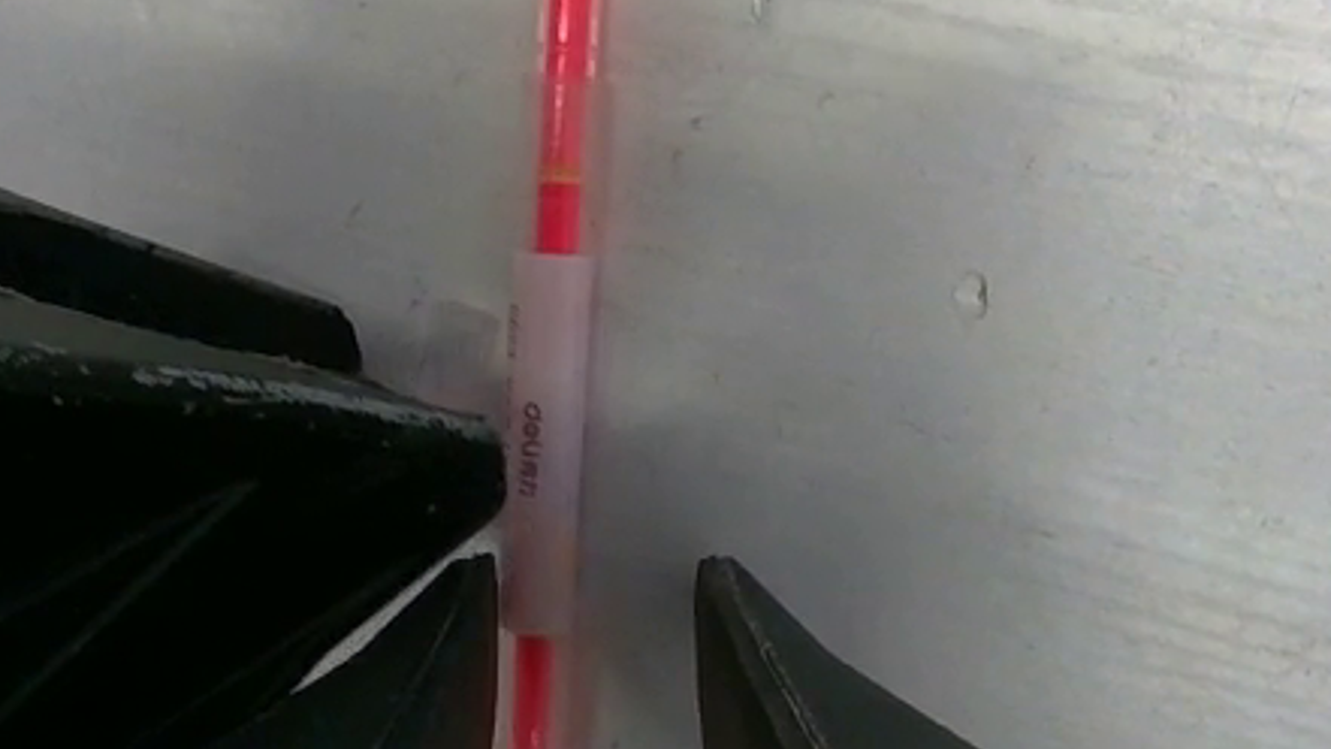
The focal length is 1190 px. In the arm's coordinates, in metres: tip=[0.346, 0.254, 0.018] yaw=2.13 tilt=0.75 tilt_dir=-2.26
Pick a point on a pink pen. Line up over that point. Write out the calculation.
Pink pen: at (556, 276)
Spot straight below the gripper: (605, 523)
Offset right in the picture ≈ -0.005 m
Offset up in the picture ≈ 0.031 m
Picture right, in the arm's axes = (cos(yaw), sin(yaw)) = (cos(2.13), sin(2.13)) = (-0.531, 0.848)
Picture up, in the arm's axes = (-sin(yaw), cos(yaw)) = (-0.848, -0.531)
Move = offset right × picture right + offset up × picture up = -0.005 × (-0.531, 0.848) + 0.031 × (-0.848, -0.531) = (-0.024, -0.021) m
Target = tip + move = (0.346, 0.254) + (-0.024, -0.021) = (0.322, 0.233) m
Length of the move = √((-0.024)² + (-0.021)²) = 0.032 m
Already lined up (within 0.02 m)? 0.032 ≥ 0.02, so no
